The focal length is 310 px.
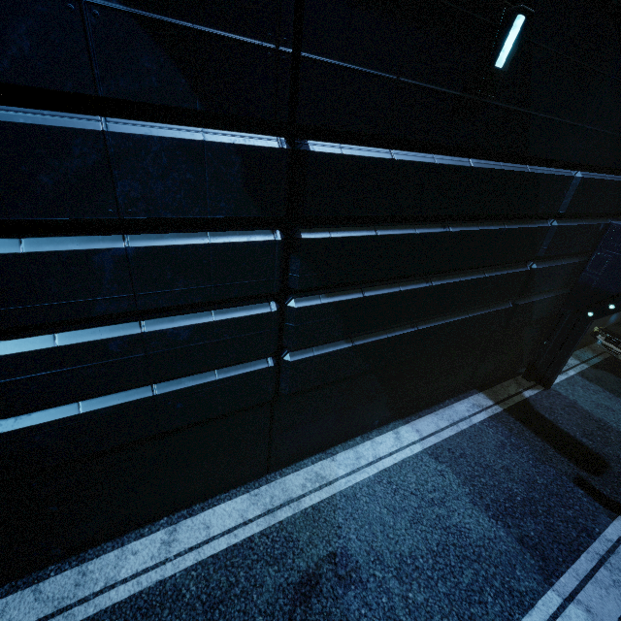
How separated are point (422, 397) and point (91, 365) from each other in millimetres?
7027

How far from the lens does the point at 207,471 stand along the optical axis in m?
5.27

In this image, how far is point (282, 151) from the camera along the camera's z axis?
3150mm

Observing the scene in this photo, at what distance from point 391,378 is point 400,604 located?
141 inches

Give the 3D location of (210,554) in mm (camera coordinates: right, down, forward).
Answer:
(-1608, 3908, 4973)

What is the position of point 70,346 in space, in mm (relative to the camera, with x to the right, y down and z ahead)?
(-2382, 361, 3080)

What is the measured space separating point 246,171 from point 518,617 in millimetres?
7292

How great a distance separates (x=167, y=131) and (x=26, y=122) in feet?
3.06

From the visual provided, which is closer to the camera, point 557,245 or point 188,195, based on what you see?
point 188,195

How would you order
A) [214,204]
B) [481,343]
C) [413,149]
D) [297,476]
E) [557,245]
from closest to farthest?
[214,204] → [413,149] → [297,476] → [557,245] → [481,343]

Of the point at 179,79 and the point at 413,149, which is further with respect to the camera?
the point at 413,149

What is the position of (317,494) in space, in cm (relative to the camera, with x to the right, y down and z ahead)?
(14, 355, 599)

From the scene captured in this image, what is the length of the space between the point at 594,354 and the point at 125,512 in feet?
49.9

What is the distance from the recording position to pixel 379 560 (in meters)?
5.15

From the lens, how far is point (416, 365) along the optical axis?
6.91 meters

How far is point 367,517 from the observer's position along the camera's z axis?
225 inches

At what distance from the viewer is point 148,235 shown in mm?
3006

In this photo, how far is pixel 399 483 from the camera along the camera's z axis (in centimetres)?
636

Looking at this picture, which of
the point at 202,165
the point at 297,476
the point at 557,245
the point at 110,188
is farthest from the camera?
the point at 557,245

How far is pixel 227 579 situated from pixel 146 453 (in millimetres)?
2330

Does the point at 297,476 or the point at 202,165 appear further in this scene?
the point at 297,476

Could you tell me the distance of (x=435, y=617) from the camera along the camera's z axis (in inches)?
181

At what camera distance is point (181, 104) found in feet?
9.04
